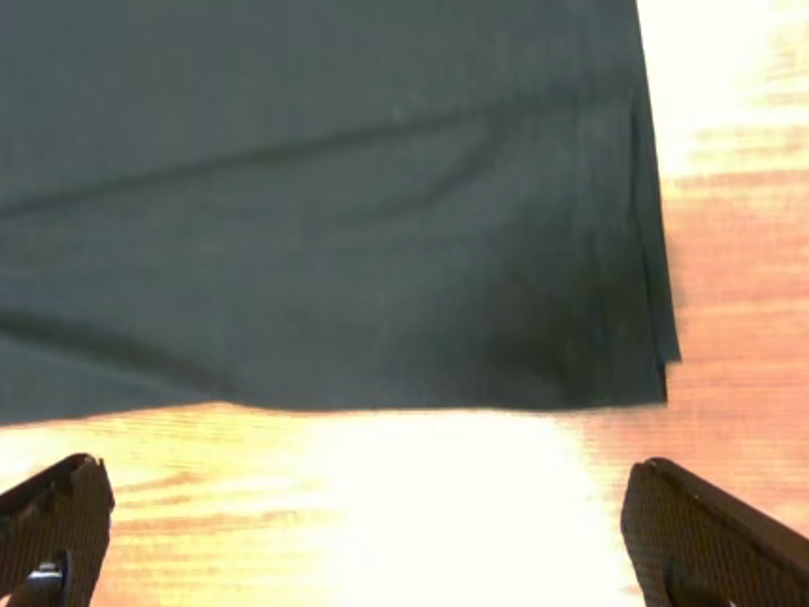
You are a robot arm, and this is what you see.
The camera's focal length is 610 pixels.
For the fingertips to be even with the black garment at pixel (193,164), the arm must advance 22.3 cm.
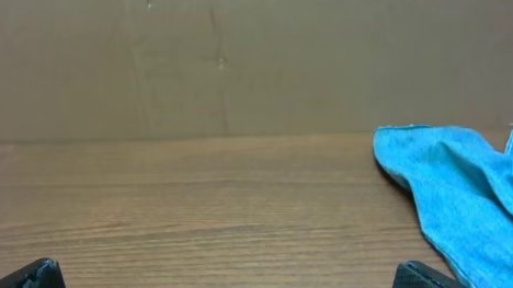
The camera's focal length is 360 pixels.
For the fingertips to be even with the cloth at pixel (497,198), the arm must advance 23.8 cm.
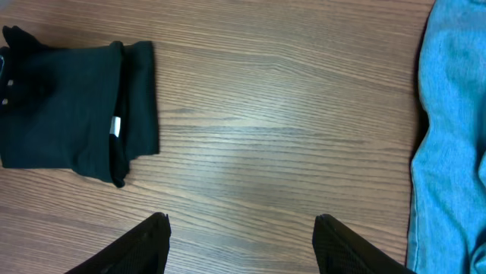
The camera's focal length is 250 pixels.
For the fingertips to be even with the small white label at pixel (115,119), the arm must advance 25.6 cm.
